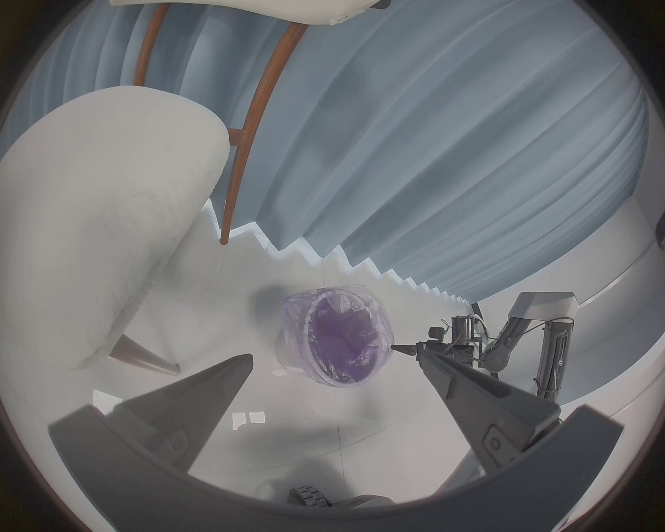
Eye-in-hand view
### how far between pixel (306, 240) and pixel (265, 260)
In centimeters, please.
Around 19.4cm.

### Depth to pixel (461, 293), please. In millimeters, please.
I'd estimate 1513mm.

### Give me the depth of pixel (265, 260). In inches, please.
Estimated at 24.8in.

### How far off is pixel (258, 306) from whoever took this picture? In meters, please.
0.537m, roughly.

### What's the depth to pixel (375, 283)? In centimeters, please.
That's 93.9cm.

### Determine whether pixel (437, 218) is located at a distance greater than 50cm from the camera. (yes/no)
yes

